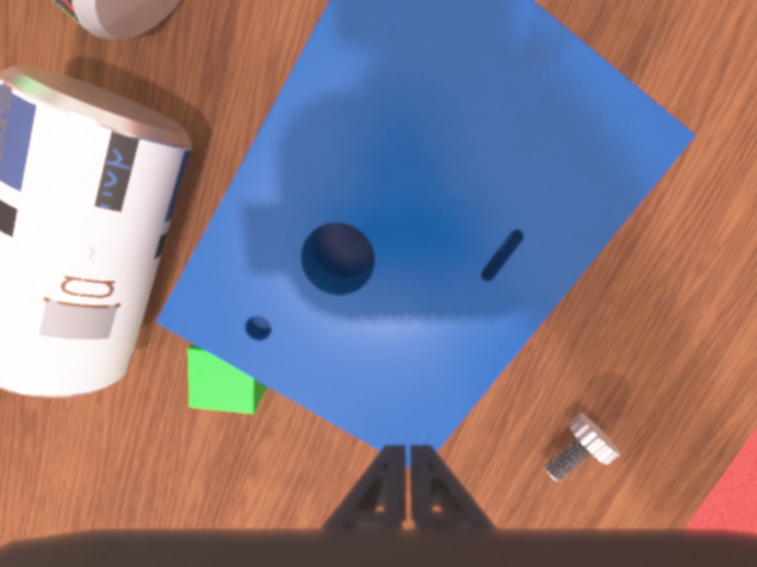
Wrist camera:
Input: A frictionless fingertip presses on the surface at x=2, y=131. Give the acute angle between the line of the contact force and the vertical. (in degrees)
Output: 32
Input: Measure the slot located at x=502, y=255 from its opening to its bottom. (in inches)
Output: 0.4
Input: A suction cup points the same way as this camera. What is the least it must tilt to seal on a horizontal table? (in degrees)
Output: 15
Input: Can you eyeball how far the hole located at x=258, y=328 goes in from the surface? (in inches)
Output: 0.4
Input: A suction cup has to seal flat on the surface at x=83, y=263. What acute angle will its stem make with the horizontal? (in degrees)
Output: 56
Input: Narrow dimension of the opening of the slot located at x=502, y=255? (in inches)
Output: 0.2
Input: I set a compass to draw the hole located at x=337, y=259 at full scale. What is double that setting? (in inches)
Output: 1.0
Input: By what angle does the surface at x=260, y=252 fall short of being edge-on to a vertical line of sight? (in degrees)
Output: 90
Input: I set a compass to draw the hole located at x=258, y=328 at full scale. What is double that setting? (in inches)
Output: 0.4
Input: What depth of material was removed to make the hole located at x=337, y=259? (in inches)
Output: 1.0
